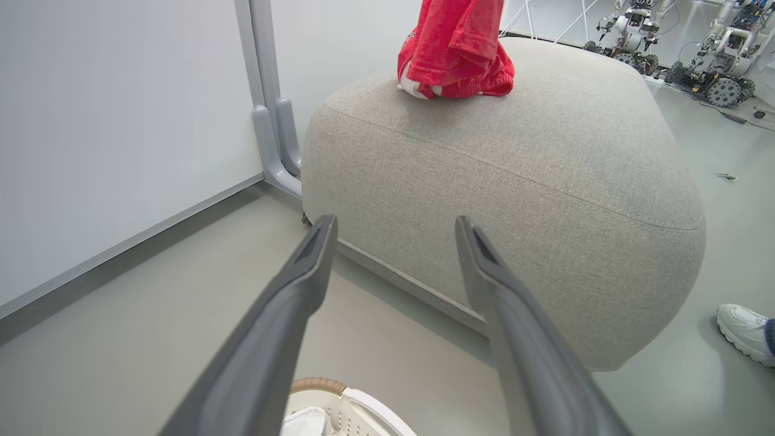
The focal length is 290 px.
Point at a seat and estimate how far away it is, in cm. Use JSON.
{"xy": [514, 181], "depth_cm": 34.5}
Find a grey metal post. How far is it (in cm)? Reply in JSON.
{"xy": [277, 120], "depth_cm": 72.5}
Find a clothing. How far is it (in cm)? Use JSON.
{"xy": [454, 48], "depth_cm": 35.6}
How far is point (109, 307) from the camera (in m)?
0.514
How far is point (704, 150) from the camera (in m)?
1.372
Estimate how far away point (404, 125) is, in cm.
40.7
